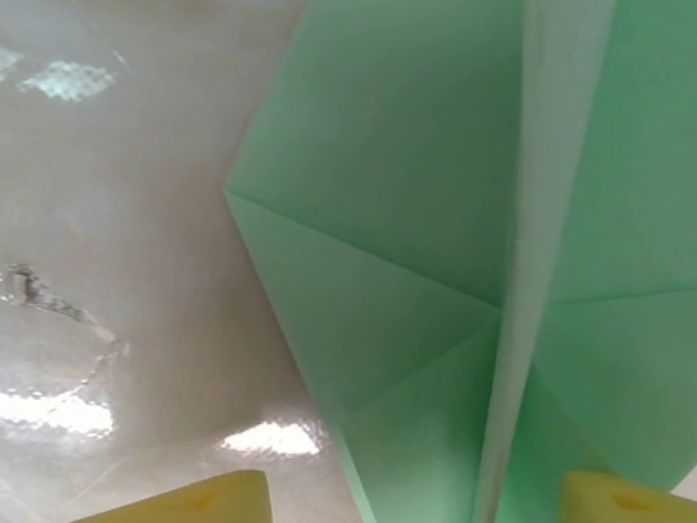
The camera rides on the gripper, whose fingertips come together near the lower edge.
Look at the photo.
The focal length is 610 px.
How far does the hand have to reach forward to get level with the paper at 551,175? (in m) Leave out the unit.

0.032

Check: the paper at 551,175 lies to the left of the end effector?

no

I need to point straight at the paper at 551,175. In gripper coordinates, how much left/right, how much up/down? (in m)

0.023 right; 0.042 up

